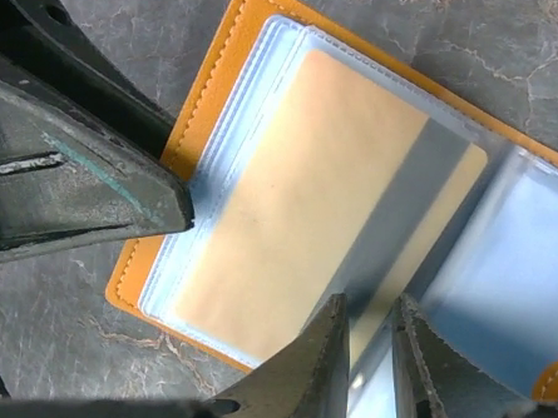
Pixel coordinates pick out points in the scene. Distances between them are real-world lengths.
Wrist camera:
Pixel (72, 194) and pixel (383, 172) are 3.2 inches apart.
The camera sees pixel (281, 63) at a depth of 5.5 inches.
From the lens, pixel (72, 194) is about 6.0 inches away.
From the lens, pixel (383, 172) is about 5.4 inches away.
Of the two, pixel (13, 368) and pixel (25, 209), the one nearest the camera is pixel (25, 209).
